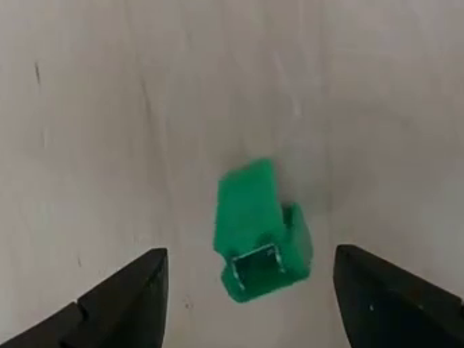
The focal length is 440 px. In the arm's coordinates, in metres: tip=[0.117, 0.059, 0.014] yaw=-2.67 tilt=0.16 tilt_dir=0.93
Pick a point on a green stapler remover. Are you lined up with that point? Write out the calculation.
Green stapler remover: at (259, 240)
Where the gripper would land: (250, 262)
Offset right in the image ~ 0.002 m
Offset up in the image ~ 0.010 m
Image right, in the arm's axes = (cos(yaw), sin(yaw)) = (cos(-2.67), sin(-2.67)) = (-0.891, -0.454)
Image up, in the arm's axes = (-sin(yaw), cos(yaw)) = (0.454, -0.891)
Move = offset right * image right + offset up * image up = 0.002 * (-0.891, -0.454) + 0.010 * (0.454, -0.891) = (0.003, -0.010) m
Target = tip + move = (0.117, 0.059) + (0.003, -0.010) = (0.120, 0.049) m
Distance to move = sqrt(0.003**2 + (-0.010)**2) = 0.010 m
Lined up (within 0.02 m)? 0.010 < 0.02, so yes
